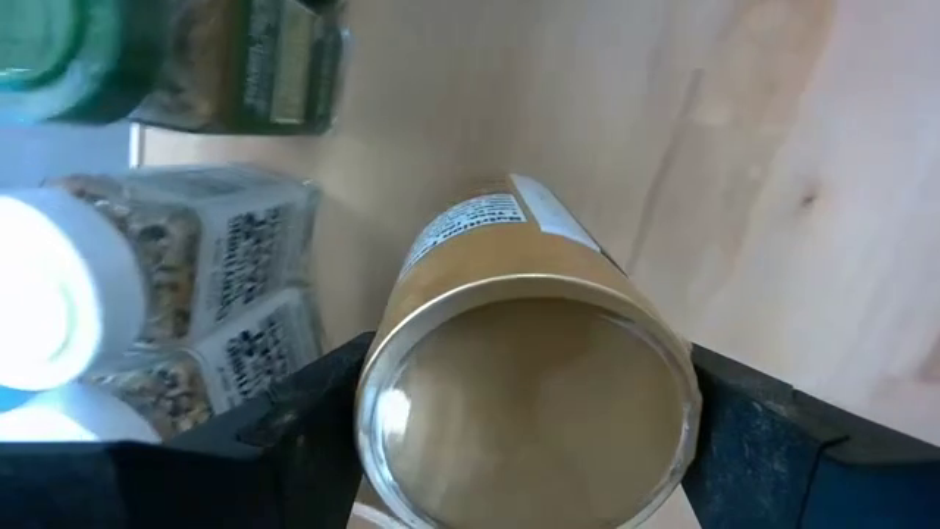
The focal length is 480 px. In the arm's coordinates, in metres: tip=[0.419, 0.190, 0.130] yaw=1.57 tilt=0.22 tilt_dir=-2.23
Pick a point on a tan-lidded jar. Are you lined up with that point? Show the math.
Tan-lidded jar: at (525, 396)
Spot straight below the gripper: (517, 351)
Error right in the image ≈ 0.004 m
Error up in the image ≈ 0.005 m, after correcting for the viewing angle (in raw pixels, the point is below the landing spot)
Image right, in the arm's axes = (cos(yaw), sin(yaw)) = (cos(1.57), sin(1.57)) = (0.001, 1.000)
Image up, in the arm's axes = (-sin(yaw), cos(yaw)) = (-1.000, 0.001)
Move = error right · image right + error up · image up = 0.004 · (0.001, 1.000) + 0.005 · (-1.000, 0.001) = (-0.005, 0.004) m
Goal = tip + move = (0.419, 0.190) + (-0.005, 0.004) = (0.414, 0.194) m
Distance to move = √((-0.005)² + 0.004²) = 0.006 m
Lined up (within 0.02 m)? 0.006 < 0.02, so yes
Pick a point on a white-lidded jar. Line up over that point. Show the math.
White-lidded jar: at (43, 307)
Spot straight below the gripper: (517, 351)
Error right in the image ≈ -0.091 m
Error up in the image ≈ 0.015 m
Image right, in the arm's axes = (cos(yaw), sin(yaw)) = (cos(1.57), sin(1.57)) = (0.001, 1.000)
Image up, in the arm's axes = (-sin(yaw), cos(yaw)) = (-1.000, 0.001)
Move = error right · image right + error up · image up = -0.091 · (0.001, 1.000) + 0.015 · (-1.000, 0.001) = (-0.015, -0.091) m
Goal = tip + move = (0.419, 0.190) + (-0.015, -0.091) = (0.404, 0.099) m
Distance to move = √((-0.015)² + (-0.091)²) = 0.092 m
Lined up already (within 0.02 m)? 0.092 ≥ 0.02, so no
